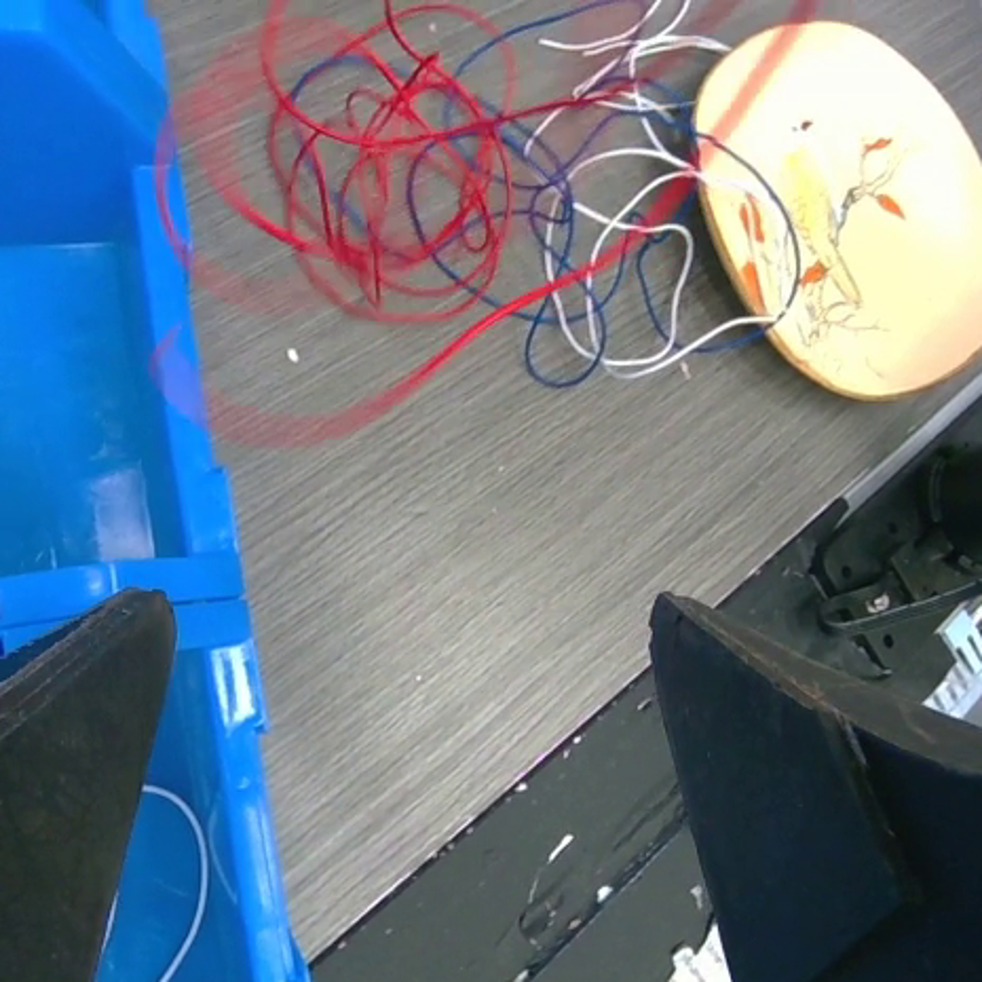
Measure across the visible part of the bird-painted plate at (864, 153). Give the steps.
Real size ≈ 17.6 cm
Opposite edges: (765, 80), (957, 368)
Size in the image = √((957 - 765)² + (368 - 80)²) = 346 px
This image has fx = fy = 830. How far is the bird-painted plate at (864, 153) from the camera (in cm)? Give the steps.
Depth = focal length · real size / size in the image = 830 · 17.6 / 346 = 42.2 cm
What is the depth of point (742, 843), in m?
0.107
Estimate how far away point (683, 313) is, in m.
0.393
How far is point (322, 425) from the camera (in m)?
0.323
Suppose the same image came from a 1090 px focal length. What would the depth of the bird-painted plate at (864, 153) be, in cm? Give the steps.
Depth = focal length · real size / size in the image = 1090 · 17.6 / 346 = 55.4 cm
